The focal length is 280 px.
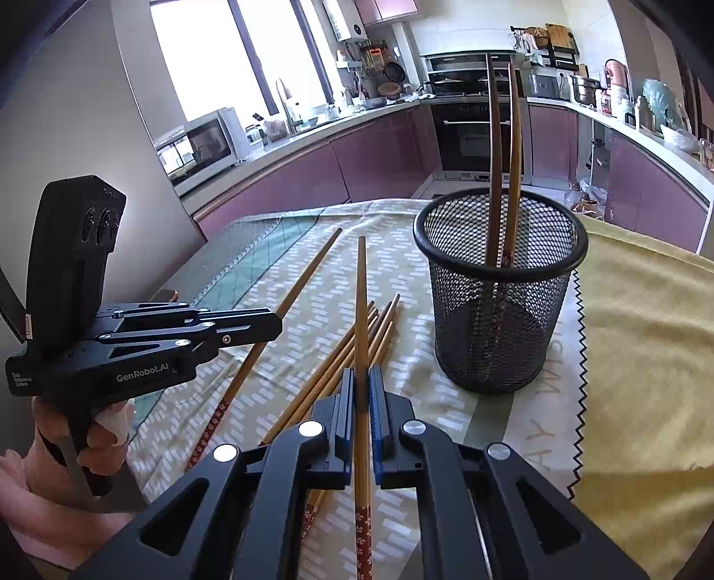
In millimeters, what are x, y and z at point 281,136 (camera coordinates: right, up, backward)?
(-436, 992, -1308)

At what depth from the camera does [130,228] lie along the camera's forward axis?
0.418m

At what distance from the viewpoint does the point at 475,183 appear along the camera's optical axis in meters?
1.991

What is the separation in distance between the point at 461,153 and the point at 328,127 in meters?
1.466

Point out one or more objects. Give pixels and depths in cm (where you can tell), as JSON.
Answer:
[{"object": "bright window", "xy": [214, 58]}, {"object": "mesh holder", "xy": [500, 290]}, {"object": "yellow towel", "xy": [647, 357]}, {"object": "microwave", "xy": [210, 143], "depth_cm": 74.0}, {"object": "built-in oven", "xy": [469, 134], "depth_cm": 176.5}, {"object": "chopstick", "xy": [362, 304]}]

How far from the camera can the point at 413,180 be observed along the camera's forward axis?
6.160ft

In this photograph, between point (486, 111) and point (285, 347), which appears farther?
point (486, 111)

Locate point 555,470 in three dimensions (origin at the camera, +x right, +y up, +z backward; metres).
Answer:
(0.105, -0.086, -0.097)

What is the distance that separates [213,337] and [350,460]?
0.097 meters

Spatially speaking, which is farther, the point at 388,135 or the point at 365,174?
the point at 388,135

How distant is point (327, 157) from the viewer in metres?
1.038

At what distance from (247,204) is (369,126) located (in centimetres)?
93.3

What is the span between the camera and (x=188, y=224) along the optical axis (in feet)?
1.791

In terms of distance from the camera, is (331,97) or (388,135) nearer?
(388,135)

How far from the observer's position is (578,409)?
116mm

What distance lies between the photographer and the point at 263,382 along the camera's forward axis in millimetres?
203

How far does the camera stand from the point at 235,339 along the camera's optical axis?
0.466ft

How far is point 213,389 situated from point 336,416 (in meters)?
0.174
